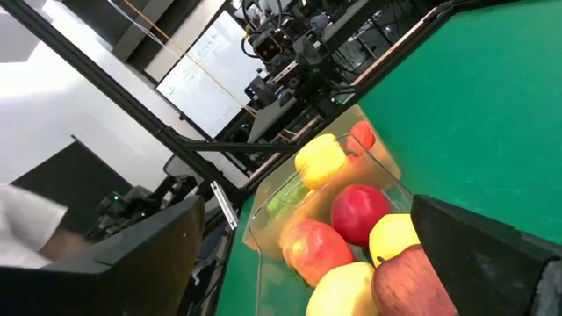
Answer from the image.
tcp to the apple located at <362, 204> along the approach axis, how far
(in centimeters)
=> 17.4
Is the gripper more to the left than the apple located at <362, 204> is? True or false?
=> True.
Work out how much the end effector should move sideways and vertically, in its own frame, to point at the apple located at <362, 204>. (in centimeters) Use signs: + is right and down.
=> 7.0, 9.8
